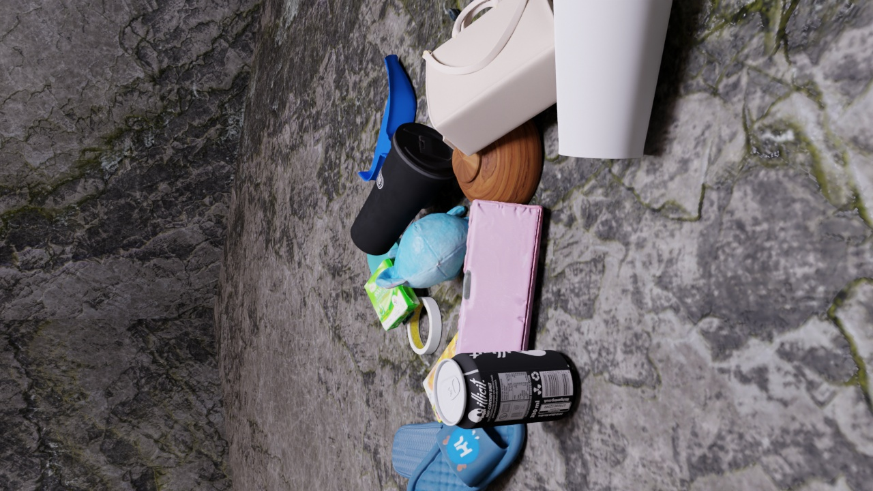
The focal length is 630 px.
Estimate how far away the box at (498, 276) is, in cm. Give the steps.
Edges: (507, 202), (493, 351)
Real size across the line of sight ≈ 18.6 cm
Size in the image = √((507 − 493)² + (351 − 202)²) = 150 px
Distance from the camera = focal length × real size ÷ size in the image = 630 × 18.6 ÷ 150 = 78.1 cm
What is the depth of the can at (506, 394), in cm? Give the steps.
Edges: (433, 391), (580, 382)
Real size across the line of sight ≈ 16.4 cm
Size in the image = √((580 − 433)² + (391 − 382)²) = 147 px
Distance from the camera = focal length × real size ÷ size in the image = 630 × 16.4 ÷ 147 = 70.3 cm
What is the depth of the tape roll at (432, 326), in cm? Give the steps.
Edges: (424, 296), (424, 355)
Real size across the line of sight ≈ 9.7 cm
Size in the image = 355 − 296 = 59 px
Distance from the camera = focal length × real size ÷ size in the image = 630 × 9.7 ÷ 59 = 103.6 cm
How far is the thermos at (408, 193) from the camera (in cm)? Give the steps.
Edges: (434, 129), (376, 255)
Real size across the line of sight ≈ 21.0 cm
Size in the image = √((434 − 376)² + (255 − 129)²) = 139 px
Distance from the camera = focal length × real size ÷ size in the image = 630 × 21.0 ÷ 139 = 95.2 cm
